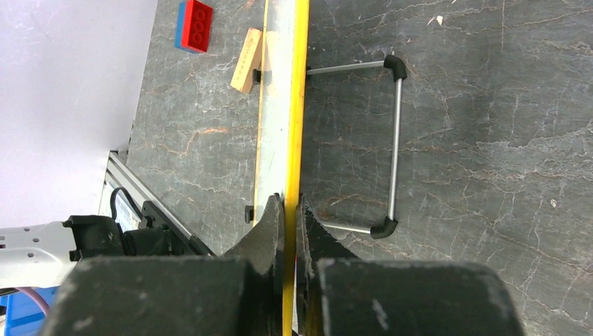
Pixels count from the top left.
Prompt: For the small wooden block at 249,57, what's the left/right correction for the gripper? Report lengths in mm. Roughly is fine.
Response: Left: 52 millimeters

Prompt: how much further does the gripper need to advance to be level with the small wooden block at 249,57
Report lengths in mm. Roughly is fine.
Response: Roughly 250 millimeters

